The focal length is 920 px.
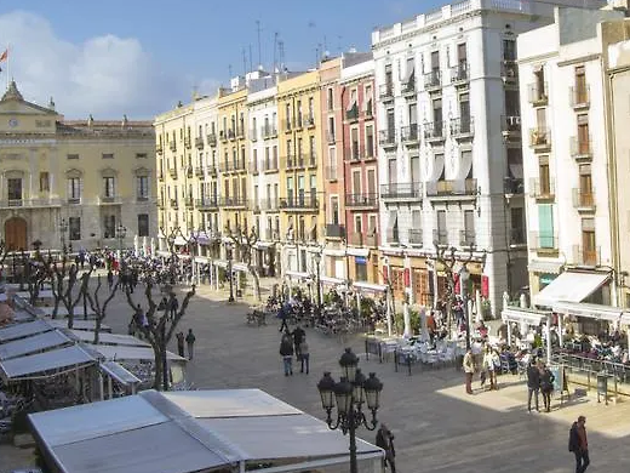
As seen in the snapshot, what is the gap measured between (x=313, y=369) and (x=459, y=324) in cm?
675

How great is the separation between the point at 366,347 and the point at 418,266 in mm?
12114

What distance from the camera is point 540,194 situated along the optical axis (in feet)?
119

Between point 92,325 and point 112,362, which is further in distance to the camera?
point 92,325

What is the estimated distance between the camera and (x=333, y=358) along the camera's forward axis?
110 ft

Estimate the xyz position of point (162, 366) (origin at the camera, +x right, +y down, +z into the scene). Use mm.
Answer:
(-3422, 2961, 21659)

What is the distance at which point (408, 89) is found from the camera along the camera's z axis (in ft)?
144

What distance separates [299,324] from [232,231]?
88.4ft

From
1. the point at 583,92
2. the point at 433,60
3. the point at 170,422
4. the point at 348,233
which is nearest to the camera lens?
the point at 170,422

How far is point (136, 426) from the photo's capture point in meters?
15.1

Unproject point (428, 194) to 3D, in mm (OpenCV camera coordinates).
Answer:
(5357, -1977, 43063)

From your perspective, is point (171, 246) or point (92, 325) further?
point (171, 246)

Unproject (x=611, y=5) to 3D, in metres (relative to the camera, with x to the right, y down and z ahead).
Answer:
(13.48, -10.55, 40.25)

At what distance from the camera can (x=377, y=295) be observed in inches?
1813

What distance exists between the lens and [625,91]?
3200cm

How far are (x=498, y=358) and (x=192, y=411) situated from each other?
563 inches

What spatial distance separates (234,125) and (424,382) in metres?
41.9

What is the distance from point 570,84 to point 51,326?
20381mm

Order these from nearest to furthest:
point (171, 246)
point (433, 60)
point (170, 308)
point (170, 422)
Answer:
point (170, 422) < point (170, 308) < point (433, 60) < point (171, 246)

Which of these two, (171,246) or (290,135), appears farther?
(171,246)

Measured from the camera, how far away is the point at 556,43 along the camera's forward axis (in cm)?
3504

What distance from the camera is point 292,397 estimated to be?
89.5 feet

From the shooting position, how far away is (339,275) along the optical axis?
52.0m
